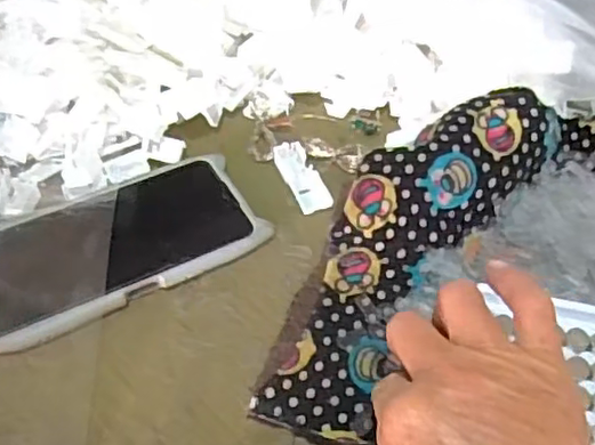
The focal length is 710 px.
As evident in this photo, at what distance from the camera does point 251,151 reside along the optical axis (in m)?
0.474

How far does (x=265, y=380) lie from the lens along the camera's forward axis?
0.358 metres

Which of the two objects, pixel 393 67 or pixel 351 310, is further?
pixel 393 67

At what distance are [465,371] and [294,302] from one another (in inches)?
5.48

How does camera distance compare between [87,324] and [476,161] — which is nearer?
[87,324]

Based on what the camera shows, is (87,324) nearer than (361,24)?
Yes

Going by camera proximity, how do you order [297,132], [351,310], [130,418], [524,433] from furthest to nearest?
[297,132] → [351,310] → [130,418] → [524,433]

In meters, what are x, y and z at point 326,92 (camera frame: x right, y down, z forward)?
(0.020, -0.093, 0.511)

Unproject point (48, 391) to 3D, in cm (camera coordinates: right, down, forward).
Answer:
(-12.6, 8.6, 35.0)

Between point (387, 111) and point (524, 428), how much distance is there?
0.928 ft

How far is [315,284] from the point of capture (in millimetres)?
398

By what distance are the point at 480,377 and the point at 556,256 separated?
0.576 ft

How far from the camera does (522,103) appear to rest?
0.443 m

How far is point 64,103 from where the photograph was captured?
1.512 ft

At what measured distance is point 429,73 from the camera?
1.663 feet

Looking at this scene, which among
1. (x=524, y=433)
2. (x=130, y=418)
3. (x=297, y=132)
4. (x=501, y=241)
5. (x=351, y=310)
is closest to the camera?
(x=524, y=433)

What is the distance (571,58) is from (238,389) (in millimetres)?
300

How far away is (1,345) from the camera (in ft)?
1.192

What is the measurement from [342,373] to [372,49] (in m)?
0.255

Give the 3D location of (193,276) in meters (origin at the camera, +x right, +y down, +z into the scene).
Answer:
(-0.059, 0.031, 0.400)

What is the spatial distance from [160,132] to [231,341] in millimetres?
156

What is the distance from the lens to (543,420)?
0.264 metres

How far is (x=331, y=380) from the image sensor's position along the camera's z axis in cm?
35.8
